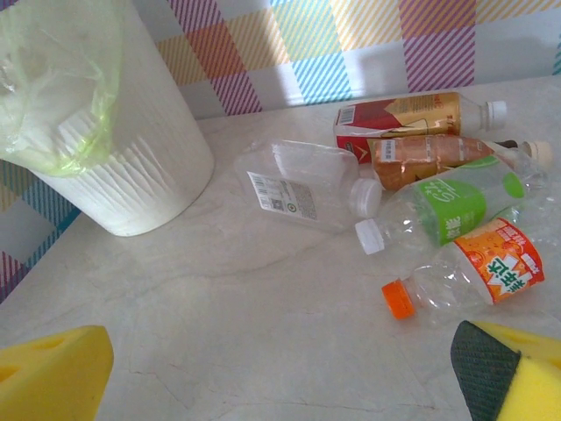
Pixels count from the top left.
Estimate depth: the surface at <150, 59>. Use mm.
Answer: Approx. 437 mm
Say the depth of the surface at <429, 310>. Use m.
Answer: Approx. 0.30 m
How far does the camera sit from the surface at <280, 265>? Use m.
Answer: Approx. 0.39 m
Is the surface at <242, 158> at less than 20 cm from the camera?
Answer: No
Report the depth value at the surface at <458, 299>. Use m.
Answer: Approx. 0.26 m
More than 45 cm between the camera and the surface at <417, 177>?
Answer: No
